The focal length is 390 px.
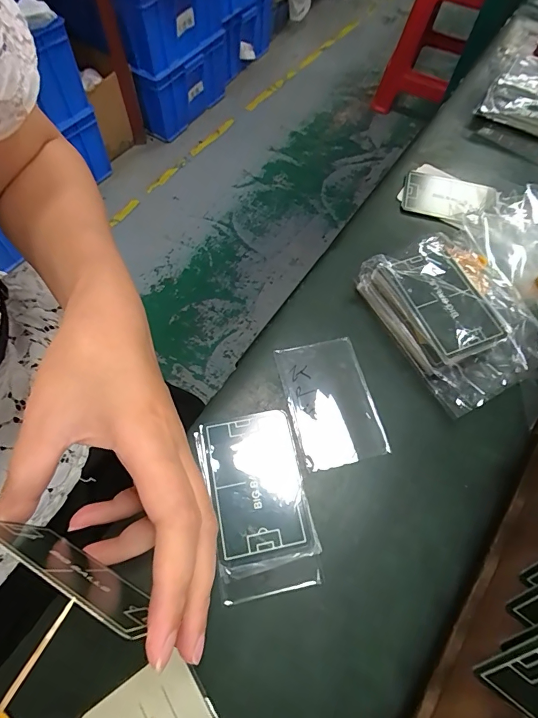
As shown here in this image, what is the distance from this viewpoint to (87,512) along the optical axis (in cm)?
20.8

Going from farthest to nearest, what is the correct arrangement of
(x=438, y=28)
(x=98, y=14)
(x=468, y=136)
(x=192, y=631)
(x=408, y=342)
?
(x=438, y=28) > (x=98, y=14) > (x=468, y=136) > (x=408, y=342) > (x=192, y=631)

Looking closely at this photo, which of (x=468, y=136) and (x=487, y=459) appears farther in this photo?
(x=468, y=136)

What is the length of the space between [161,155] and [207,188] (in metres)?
0.243

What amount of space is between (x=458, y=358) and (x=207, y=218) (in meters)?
1.235

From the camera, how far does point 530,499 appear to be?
0.730 ft

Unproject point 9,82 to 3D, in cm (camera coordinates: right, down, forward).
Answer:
(-13.4, -14.2, 20.2)

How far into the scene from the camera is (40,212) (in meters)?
0.261

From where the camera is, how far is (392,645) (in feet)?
0.685

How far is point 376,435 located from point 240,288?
1014mm

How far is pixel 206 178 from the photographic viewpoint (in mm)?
1451

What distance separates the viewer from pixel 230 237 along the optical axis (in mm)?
1317

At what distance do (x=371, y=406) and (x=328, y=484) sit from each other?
0.061 meters

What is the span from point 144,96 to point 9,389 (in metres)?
1.427

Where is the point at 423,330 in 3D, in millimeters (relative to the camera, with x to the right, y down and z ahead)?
(108, -20, 275)

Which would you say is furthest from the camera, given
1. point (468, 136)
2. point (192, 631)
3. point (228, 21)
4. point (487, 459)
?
point (228, 21)

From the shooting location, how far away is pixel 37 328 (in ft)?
1.160

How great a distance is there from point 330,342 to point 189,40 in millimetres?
1525

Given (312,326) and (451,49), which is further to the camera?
(451,49)

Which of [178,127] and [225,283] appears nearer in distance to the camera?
[225,283]

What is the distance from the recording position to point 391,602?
0.719 feet

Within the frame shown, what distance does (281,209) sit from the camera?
55.23 inches

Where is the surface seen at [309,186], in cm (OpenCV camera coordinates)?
(15.4, -64.8, 147.6)
